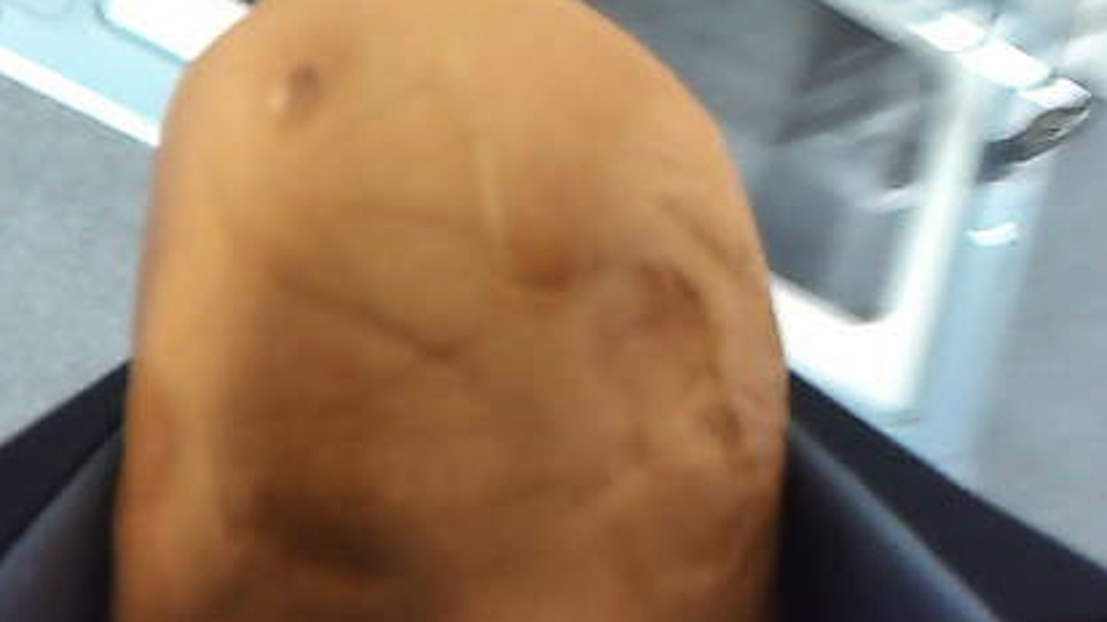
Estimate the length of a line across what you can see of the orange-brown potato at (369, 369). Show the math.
Real size ≈ 5.2 cm
Edge pixels: (135, 369), (781, 369)
Size in the image = 781 − 135 = 646 px
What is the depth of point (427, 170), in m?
0.087
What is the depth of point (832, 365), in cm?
32.7
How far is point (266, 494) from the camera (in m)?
0.082
